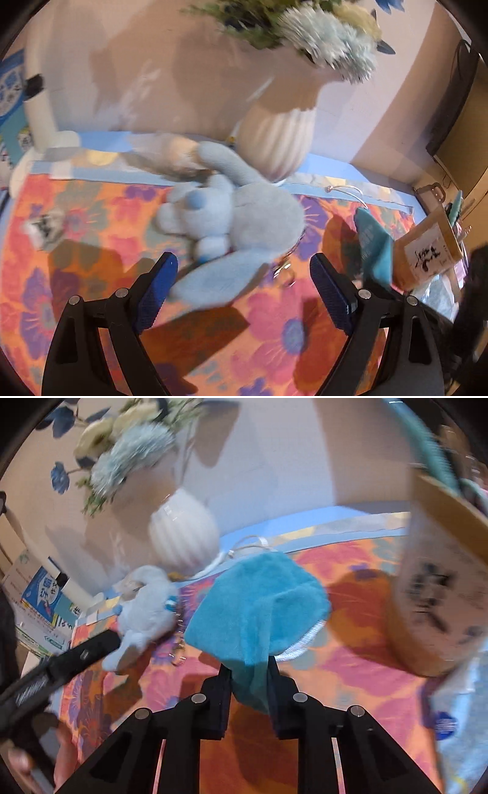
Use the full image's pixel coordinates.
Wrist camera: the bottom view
<question>Do you think the teal drawstring pouch seen at x=259, y=608 or the surface at x=196, y=595 is closer to the camera?</question>
<answer>The teal drawstring pouch seen at x=259, y=608</answer>
<question>Do you think the surface at x=321, y=530 or the surface at x=197, y=652 is closer to the camera?</question>
<answer>The surface at x=197, y=652</answer>
<question>Do you think the surface at x=257, y=647 or the surface at x=374, y=525 is closer to the camera?</question>
<answer>The surface at x=257, y=647</answer>
